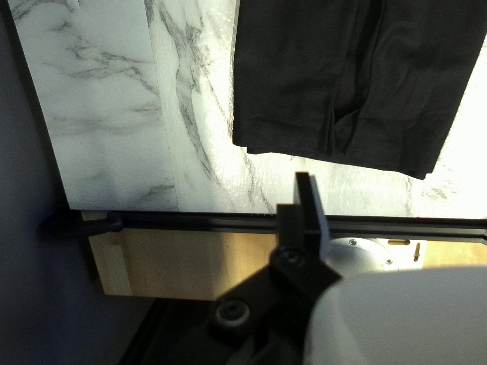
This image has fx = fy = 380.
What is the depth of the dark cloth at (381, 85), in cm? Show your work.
Physical size ≈ 23.7 cm
Endpoints: (233, 84), (465, 87)
Size in the image = √((465 − 233)² + (87 − 84)²) = 232 px
Distance from the camera = focal length × physical size ÷ size in the image = 380 × 23.7 ÷ 232 = 38.8 cm
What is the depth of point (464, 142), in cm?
41.5
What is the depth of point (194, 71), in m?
0.42
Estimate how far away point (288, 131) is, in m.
0.42
